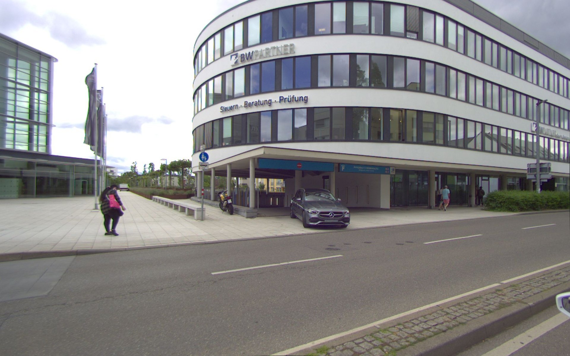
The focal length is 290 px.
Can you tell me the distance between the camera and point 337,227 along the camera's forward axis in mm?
10964

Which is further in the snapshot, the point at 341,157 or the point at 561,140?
the point at 561,140

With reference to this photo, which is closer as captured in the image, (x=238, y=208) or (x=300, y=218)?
(x=300, y=218)

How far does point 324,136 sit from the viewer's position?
817 inches

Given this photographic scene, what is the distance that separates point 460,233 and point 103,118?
30.8 m

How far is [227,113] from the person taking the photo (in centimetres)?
2416

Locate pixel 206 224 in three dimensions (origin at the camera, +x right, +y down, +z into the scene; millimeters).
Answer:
(-2848, 1502, 10294)

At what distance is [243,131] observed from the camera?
22912mm

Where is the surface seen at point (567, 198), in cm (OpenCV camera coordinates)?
(2388, 150, 2489)

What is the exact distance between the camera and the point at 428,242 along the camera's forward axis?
25.9ft

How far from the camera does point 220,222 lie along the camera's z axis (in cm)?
1094

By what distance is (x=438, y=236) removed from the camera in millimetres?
8705

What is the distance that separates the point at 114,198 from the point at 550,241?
12625 millimetres

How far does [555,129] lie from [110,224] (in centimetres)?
4366

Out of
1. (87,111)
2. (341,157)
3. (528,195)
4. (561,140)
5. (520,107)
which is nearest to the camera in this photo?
(341,157)

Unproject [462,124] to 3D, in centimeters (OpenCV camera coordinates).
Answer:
(1424, -433, 2375)

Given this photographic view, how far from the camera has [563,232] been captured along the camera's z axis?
967 centimetres

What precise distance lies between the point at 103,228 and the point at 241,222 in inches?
176

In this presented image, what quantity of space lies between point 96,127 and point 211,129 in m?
8.74

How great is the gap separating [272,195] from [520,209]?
35294 mm

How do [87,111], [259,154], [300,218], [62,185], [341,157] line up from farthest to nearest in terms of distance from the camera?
1. [62,185]
2. [87,111]
3. [341,157]
4. [259,154]
5. [300,218]

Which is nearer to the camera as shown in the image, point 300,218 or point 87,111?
point 300,218

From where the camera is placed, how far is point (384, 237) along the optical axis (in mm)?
8698
